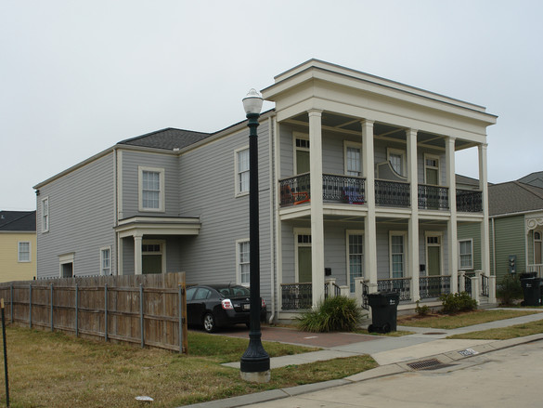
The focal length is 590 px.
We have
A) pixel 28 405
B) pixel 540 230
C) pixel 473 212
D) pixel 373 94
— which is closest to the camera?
pixel 28 405

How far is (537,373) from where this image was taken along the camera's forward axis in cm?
909

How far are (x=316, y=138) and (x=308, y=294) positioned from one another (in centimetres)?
480

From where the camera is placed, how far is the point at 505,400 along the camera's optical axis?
7.49m

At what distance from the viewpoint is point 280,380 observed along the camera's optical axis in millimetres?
9397

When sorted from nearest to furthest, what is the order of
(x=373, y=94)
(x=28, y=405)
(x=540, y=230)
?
(x=28, y=405) < (x=373, y=94) < (x=540, y=230)

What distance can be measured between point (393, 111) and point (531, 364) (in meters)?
11.5

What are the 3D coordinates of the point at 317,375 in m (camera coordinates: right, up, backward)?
(0.77, -2.84, -9.70)

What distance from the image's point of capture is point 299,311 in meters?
17.8

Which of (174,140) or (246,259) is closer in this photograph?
(246,259)

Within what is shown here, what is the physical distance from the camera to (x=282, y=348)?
12.5 meters

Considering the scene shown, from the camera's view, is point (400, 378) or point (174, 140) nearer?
point (400, 378)

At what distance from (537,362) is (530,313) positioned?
9151 mm

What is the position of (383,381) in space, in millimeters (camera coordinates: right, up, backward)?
(1810, -2857, -9439)

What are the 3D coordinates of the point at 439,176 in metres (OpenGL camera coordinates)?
(7.00, 1.16, -24.38)

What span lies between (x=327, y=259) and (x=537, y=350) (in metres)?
9.38

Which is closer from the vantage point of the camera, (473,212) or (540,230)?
(473,212)

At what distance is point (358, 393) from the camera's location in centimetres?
854

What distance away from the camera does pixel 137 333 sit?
13.6 metres

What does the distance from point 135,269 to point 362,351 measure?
11.5 m

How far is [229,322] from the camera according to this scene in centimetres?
1606

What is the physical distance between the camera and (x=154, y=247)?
2351 cm

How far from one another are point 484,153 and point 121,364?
55.3 feet
